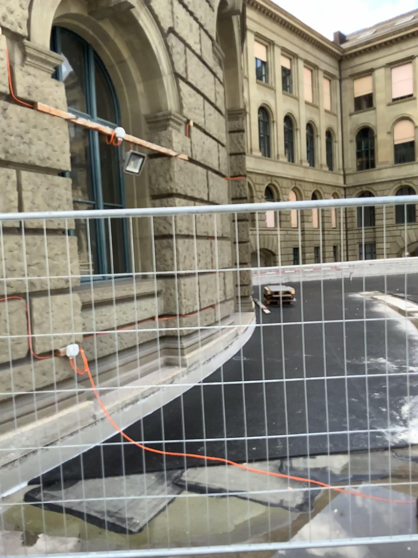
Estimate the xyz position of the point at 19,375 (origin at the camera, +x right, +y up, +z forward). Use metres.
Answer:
(-1.47, -0.75, 3.54)

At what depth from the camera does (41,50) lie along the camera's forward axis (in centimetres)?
379

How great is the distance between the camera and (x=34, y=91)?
3.73m

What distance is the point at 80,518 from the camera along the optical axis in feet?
9.90

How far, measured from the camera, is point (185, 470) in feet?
11.8

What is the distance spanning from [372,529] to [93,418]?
238cm

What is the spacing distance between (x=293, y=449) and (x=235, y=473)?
0.58 metres

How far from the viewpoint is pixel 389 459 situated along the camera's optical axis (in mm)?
3484

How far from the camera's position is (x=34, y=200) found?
3734mm

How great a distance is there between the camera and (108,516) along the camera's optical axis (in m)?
3.01

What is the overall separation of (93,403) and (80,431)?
0.26 meters

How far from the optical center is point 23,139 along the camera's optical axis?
361cm

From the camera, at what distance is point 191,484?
3.40 meters

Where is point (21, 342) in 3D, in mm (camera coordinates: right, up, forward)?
(-1442, -497, 3516)

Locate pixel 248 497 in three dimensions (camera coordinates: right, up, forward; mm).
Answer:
(265, -1519, 3176)
